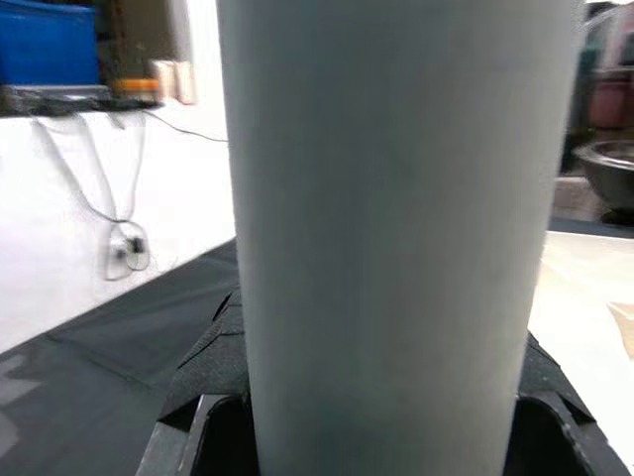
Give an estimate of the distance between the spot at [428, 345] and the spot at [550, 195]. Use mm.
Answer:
Estimated: 25 millimetres.
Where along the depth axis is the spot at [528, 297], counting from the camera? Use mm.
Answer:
It's 55 millimetres away.
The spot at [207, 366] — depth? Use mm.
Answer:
Maybe 66 millimetres.
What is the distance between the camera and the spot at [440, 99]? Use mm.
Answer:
About 42 millimetres.
